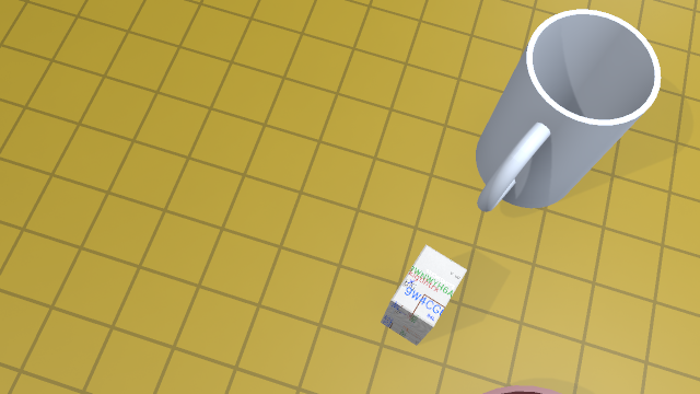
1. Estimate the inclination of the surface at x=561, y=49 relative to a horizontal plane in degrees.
90 deg.
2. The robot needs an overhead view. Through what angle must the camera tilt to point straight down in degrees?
22 deg.
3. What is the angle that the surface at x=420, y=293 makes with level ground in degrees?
0 deg.
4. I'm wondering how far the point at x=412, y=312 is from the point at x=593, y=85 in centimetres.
17.3 cm.
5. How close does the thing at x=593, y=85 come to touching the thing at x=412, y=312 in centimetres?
3.8 cm.
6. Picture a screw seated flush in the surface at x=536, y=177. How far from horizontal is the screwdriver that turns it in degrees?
0 deg.
